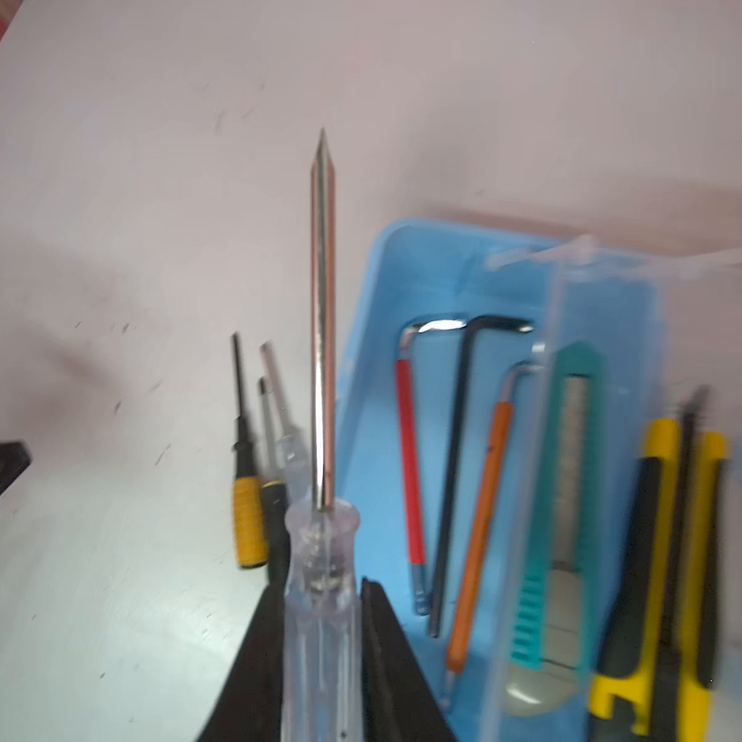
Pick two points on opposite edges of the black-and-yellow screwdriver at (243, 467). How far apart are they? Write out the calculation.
Real size ≈ 15.9 cm
Edge pixels: (232, 340), (253, 567)
Size in the image = sqrt((253 - 232)^2 + (567 - 340)^2) = 228 px
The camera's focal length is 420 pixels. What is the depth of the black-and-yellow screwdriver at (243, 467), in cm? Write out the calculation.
Distance = focal length * real size / size in the image = 420 * 15.9 / 228 = 29.3 cm
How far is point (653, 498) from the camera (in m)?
0.184
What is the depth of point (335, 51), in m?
0.389
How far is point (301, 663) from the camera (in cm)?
6.9
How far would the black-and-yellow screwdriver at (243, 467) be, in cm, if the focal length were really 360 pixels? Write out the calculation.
Distance = focal length * real size / size in the image = 360 * 15.9 / 228 = 25.1 cm
